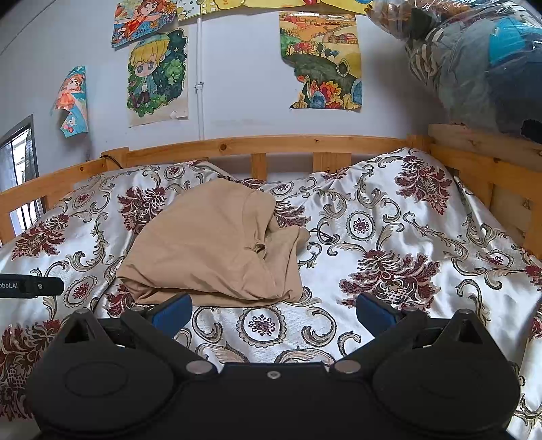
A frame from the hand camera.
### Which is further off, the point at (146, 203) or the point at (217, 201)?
The point at (146, 203).

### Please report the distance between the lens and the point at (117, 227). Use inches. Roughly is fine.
19 inches.

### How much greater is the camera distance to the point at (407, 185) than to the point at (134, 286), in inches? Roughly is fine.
7 inches.

